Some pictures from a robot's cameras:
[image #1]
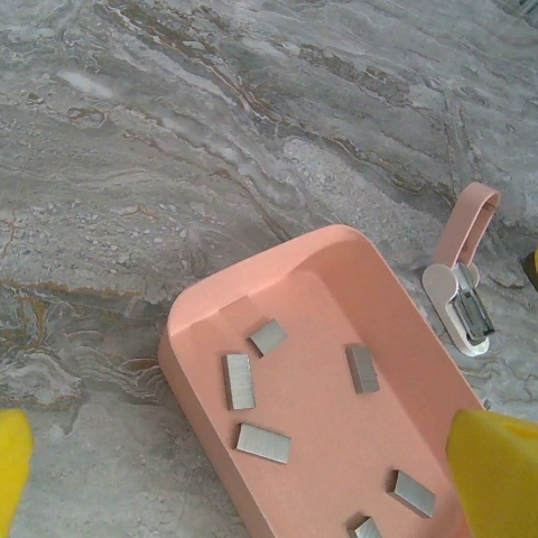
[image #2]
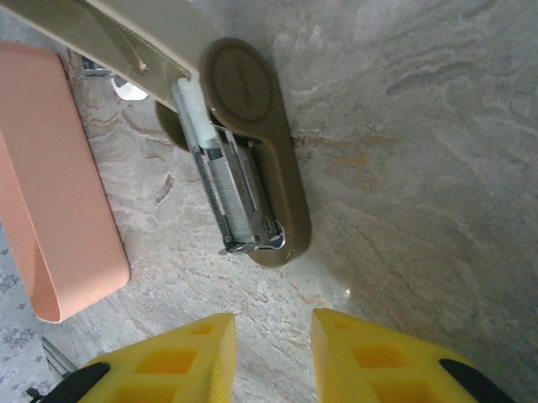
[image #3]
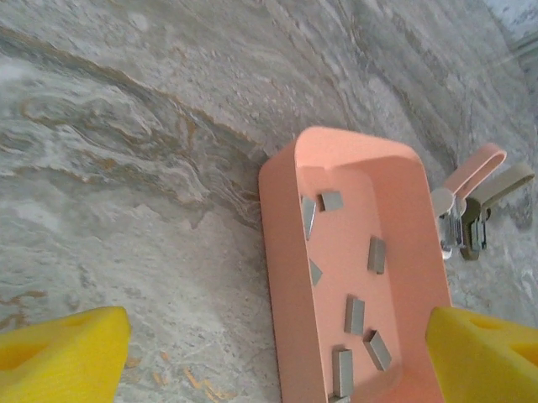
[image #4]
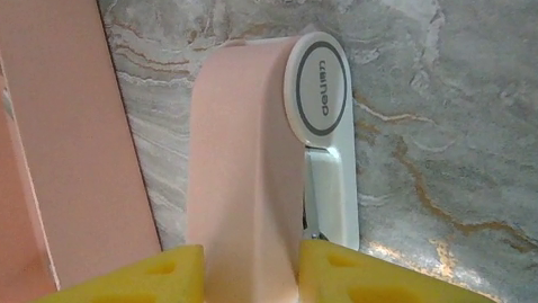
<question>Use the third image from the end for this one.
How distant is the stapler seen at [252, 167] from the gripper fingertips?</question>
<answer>Close to 45 millimeters.</answer>
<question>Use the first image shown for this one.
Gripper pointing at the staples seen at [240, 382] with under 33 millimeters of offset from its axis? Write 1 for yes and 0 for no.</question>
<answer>0</answer>
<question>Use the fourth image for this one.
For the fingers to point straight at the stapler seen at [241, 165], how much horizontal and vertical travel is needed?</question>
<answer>Move the gripper 2 millimeters left and 22 millimeters up.</answer>
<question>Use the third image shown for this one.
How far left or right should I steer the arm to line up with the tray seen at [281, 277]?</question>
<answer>3 millimeters right or so.</answer>
